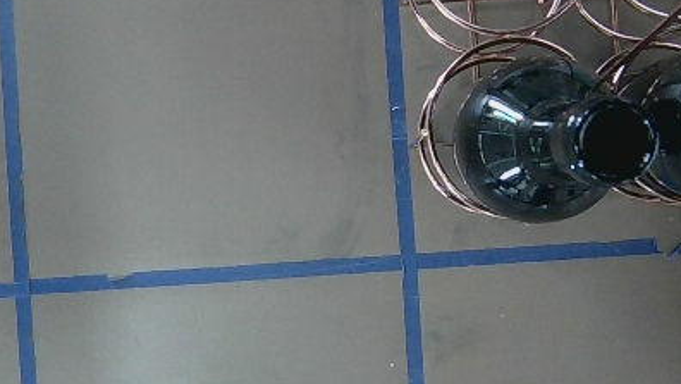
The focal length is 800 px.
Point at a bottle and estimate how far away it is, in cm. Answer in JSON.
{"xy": [544, 143], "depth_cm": 28.4}
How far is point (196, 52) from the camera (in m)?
0.499
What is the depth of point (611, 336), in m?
0.494
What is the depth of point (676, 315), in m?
0.492
